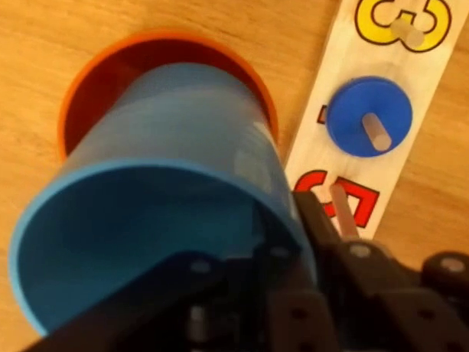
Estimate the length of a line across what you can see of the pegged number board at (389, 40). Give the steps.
Actual size: about 5.6 cm
Endpoints: (334, 17), (446, 65)
Apparent size = sqrt((446 - 334)^2 + (65 - 17)^2) = 122 px
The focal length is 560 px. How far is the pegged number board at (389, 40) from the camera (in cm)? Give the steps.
Depth = focal length * actual size / apparent size = 560 * 5.6 / 122 = 25.7 cm
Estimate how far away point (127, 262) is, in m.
0.180
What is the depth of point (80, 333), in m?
0.098
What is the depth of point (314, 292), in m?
0.105
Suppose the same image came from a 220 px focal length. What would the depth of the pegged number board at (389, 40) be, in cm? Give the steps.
Depth = focal length * actual size / apparent size = 220 * 5.6 / 122 = 10.1 cm
